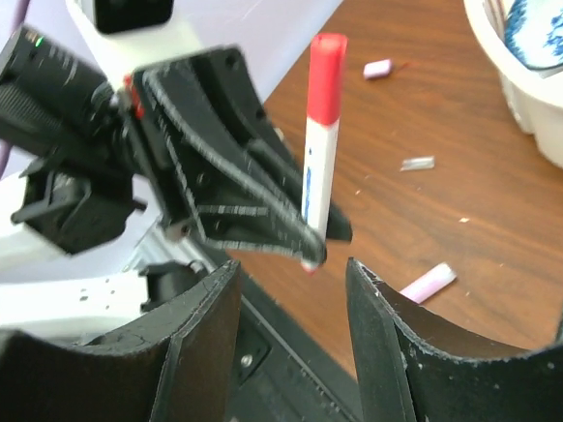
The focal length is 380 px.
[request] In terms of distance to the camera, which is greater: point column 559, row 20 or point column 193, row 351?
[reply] point column 559, row 20
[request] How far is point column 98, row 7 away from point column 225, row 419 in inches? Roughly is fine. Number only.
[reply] 19
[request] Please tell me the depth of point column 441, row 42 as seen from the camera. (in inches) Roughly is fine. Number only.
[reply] 23
